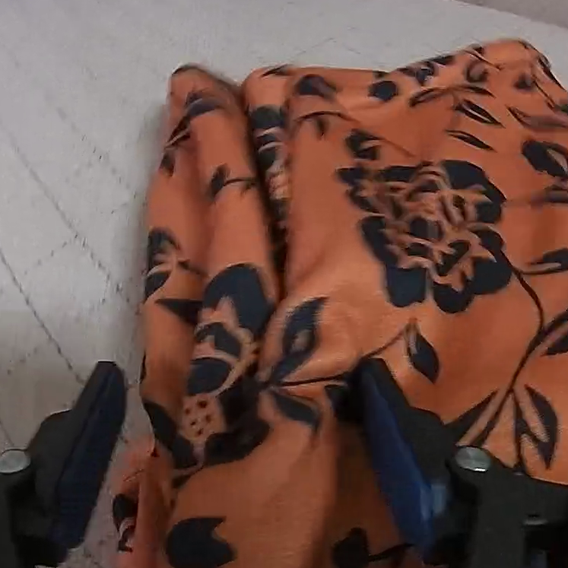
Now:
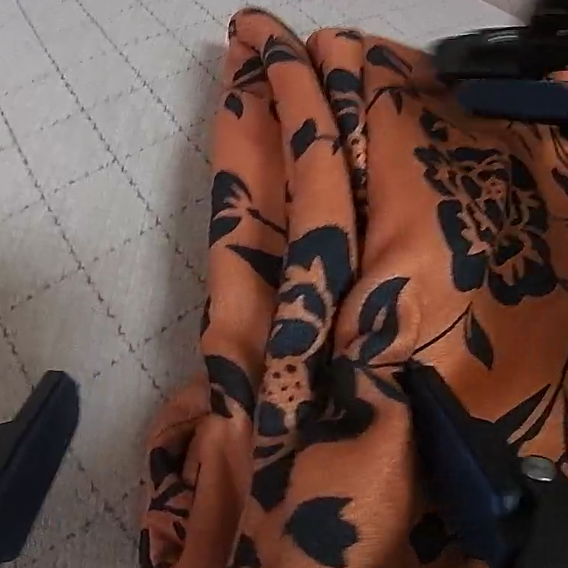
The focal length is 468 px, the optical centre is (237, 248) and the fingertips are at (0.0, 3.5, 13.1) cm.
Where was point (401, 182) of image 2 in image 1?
[319, 206]
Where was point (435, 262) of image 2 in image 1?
[361, 280]
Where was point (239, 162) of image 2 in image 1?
[171, 217]
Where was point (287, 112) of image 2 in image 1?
[205, 161]
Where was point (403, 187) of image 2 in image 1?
[321, 211]
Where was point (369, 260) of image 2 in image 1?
[290, 289]
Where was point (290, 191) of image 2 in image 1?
[208, 238]
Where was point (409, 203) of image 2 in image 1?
[328, 226]
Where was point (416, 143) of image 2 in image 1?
[338, 165]
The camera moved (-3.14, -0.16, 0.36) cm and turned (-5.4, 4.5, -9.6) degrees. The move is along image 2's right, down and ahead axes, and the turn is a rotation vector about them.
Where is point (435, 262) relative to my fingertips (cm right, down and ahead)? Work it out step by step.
In image 1: (361, 280)
Lens distortion: too large to triangulate
Estimated depth: about 11.2 cm
Right of the camera: about 5.1 cm
Down from the camera: about 0.4 cm
Offset = (right, down, depth) - fingertips = (5.1, 0.4, 11.2) - (0.0, 3.5, 13.1) = (5.1, -3.1, -1.9) cm
Between the fingers? no
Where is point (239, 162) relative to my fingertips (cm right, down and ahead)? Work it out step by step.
In image 1: (171, 217)
Lens distortion: small
Without the rotation = (171, 217) rotated by (5.4, -4.5, 9.6) degrees = (142, 158)
Disparity in x = 142 - 239 = -97 px
Pixels from centre = 142 - 237 = -95 px
Depth = (focal length * move right - pixels from centre * move ahead) / disparity = (468 * (-3.14) - (-95) * 0.36) / (-97) = (-1469.52 - (-34.2)) / (-97) = -1435.32 / (-97) = 14.8 cm
Right of the camera = (x - centre x) * depth / focal length = (239 - 237) * 14.8 / 468 = 0.1 cm
Down from the camera = (y - centre y) * depth / focal length = (162 - 248) * 14.8 / 468 = -2.7 cm
Offset = (right, down, depth) - fingertips = (0.1, -2.7, 14.8) - (0.0, 3.5, 13.1) = (0.1, -6.2, 1.7) cm
Between the fingers? no
